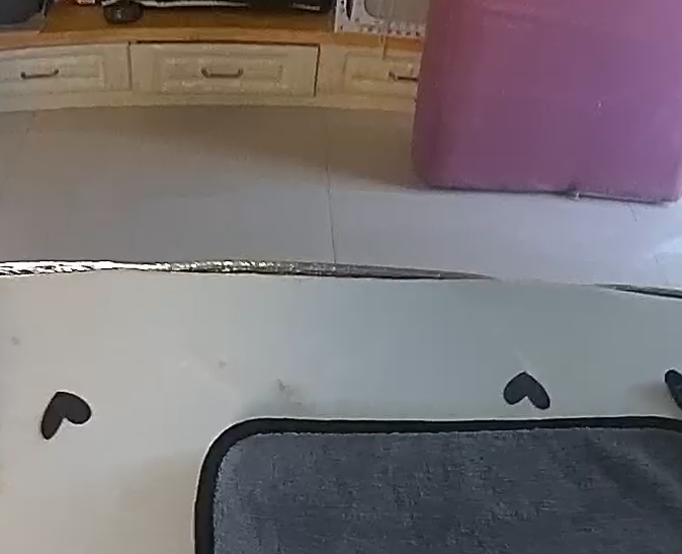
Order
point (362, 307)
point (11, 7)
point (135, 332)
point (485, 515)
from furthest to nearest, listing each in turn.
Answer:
point (11, 7), point (362, 307), point (135, 332), point (485, 515)

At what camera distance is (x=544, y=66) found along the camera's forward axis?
166.6 cm

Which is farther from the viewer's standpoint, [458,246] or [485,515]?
[458,246]

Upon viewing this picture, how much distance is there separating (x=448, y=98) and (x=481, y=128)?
0.357ft

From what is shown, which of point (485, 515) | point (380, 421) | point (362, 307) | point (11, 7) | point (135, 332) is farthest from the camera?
point (11, 7)

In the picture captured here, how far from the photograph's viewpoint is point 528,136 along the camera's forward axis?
1778 mm

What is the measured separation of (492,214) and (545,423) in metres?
1.443

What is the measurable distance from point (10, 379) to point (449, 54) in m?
1.450

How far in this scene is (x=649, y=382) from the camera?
444 mm

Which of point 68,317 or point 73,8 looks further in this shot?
point 73,8

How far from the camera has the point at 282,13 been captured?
76.18 inches

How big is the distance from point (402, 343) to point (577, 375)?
0.357ft

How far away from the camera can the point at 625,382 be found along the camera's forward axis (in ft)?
1.449

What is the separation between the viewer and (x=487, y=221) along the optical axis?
1.786 m

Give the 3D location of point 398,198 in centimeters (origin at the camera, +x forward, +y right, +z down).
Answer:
(180.5, 13.5, -19.0)

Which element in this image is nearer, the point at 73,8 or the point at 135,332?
the point at 135,332

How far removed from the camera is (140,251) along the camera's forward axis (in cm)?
158.1

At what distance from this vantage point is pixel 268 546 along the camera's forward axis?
12.90 inches

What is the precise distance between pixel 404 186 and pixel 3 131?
3.543ft

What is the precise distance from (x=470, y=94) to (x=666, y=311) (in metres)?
1.279

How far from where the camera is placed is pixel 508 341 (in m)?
0.456

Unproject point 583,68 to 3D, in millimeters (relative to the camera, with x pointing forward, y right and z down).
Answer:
(1681, 558, -509)

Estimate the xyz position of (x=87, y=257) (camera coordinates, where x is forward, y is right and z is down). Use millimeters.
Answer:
(1555, -538, -54)
